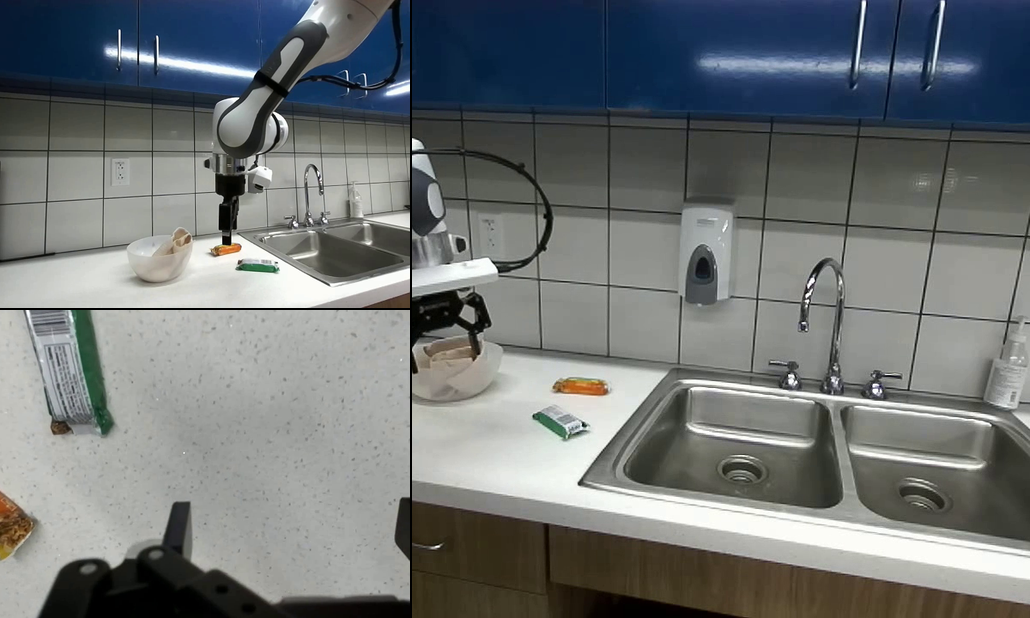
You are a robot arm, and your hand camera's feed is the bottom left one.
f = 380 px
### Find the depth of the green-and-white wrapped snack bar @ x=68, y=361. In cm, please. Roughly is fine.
Maybe 28 cm.

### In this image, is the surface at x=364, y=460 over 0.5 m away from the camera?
Nope.

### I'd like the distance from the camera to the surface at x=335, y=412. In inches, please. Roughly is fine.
Roughly 11 in from the viewpoint.

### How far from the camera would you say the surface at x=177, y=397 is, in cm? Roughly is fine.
About 30 cm from the camera.

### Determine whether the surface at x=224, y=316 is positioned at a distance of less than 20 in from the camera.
Yep.

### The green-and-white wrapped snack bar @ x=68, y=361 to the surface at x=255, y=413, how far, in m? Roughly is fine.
It comes to 0.14 m.

